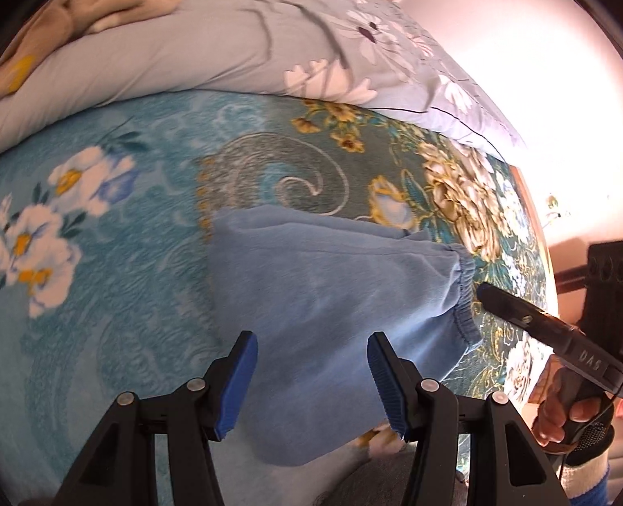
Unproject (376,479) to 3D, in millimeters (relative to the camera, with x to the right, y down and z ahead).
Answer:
(55, 186, 140)

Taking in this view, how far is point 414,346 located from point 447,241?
0.557 feet

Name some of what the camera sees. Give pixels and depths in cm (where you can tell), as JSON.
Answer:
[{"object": "teal floral blanket", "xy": [101, 228], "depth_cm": 14.6}, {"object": "rolled grey-blue floral quilt", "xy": [183, 60]}, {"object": "light blue garment", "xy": [326, 293], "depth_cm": 16.8}]

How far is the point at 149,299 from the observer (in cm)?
15.1

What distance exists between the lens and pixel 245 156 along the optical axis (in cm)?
21.2

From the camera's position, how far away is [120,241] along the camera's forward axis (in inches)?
5.93

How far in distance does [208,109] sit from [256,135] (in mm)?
59

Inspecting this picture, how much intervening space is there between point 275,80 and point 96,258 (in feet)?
0.813

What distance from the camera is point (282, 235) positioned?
0.173 meters

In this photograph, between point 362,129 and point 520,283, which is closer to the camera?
point 362,129

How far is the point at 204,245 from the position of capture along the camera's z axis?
0.178 m

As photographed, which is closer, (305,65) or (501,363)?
(305,65)

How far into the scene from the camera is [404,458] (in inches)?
6.16

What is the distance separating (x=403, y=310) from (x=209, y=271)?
0.485 feet

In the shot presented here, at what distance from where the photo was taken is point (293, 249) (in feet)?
0.563

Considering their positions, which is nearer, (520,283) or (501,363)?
(501,363)

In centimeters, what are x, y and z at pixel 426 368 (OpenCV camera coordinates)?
(10.7, 10.6, 19.8)

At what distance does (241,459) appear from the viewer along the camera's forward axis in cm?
14.0
